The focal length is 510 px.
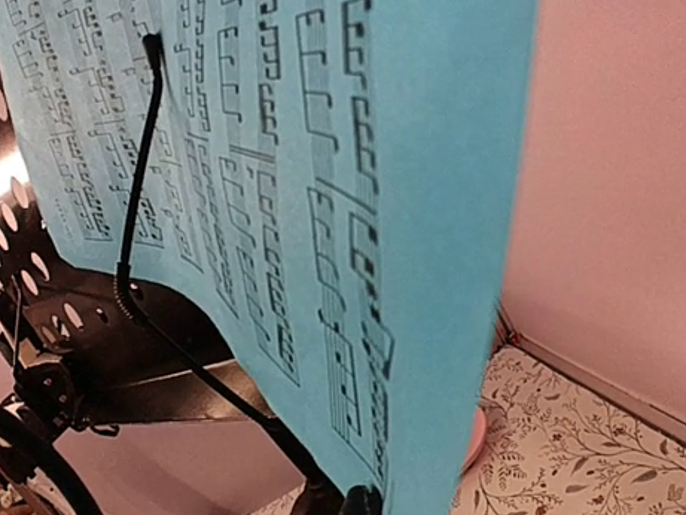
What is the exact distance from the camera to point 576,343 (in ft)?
2.315

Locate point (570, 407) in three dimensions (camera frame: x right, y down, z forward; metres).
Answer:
(0.330, 0.221, 0.668)

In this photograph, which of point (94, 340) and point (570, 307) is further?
point (570, 307)

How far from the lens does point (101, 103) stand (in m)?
0.159

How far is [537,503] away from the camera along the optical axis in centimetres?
54.7

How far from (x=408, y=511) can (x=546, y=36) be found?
407mm

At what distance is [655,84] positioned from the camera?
0.295 meters

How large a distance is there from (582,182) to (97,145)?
439 mm

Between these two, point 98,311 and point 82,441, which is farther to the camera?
point 82,441

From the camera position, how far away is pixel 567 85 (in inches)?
15.40

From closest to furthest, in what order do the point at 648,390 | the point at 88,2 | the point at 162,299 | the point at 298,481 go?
the point at 88,2 → the point at 162,299 → the point at 648,390 → the point at 298,481

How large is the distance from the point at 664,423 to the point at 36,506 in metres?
1.162

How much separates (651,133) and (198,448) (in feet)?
3.034

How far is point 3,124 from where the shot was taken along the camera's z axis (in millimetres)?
251

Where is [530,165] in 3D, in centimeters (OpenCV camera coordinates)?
(21.2, -10.4, 54.1)

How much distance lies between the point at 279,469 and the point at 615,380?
660 millimetres

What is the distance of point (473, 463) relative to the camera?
27.13 inches

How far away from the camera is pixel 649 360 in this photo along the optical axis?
1.712 feet

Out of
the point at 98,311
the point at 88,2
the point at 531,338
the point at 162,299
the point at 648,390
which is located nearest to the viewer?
the point at 88,2

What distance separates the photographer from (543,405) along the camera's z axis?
71.0 cm

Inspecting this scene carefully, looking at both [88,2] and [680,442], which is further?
[680,442]

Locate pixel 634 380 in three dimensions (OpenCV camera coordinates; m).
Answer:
(0.388, 0.168, 0.588)

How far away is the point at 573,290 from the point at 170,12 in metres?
0.625
